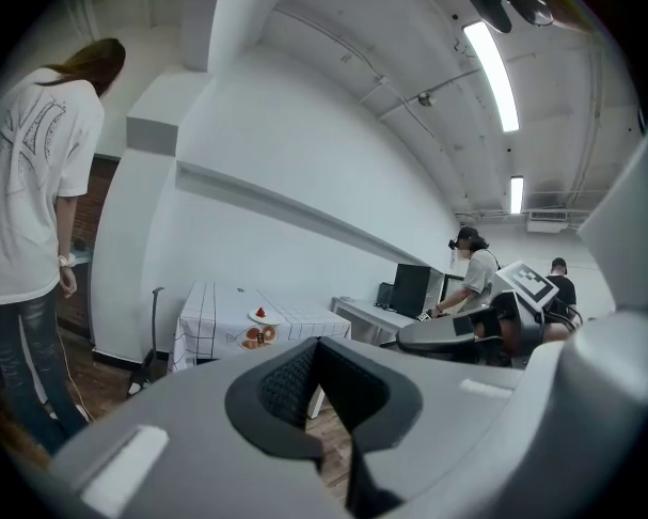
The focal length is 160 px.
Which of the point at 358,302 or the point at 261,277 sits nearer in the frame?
the point at 261,277

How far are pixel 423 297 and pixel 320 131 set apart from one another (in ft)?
5.769

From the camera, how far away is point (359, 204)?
1.549 meters

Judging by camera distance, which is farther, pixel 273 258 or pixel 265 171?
pixel 273 258

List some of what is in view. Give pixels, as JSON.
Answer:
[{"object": "ceiling strip lights", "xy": [491, 71]}]

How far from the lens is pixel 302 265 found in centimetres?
139.7

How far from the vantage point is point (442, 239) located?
10.100 feet

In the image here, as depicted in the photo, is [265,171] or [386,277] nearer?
[265,171]

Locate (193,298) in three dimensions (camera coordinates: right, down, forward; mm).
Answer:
(-563, 167, 572)

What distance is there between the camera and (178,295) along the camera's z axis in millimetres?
867

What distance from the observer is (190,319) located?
16.08 inches

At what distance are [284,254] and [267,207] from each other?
0.401 metres

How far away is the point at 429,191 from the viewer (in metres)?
2.628

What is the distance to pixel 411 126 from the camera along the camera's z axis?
1.751 meters

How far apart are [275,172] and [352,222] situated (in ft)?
2.665

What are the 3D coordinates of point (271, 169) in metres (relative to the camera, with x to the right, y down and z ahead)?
(-0.377, -0.658, 1.053)

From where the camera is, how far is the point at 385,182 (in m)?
1.805

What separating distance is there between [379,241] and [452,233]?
10.530 feet
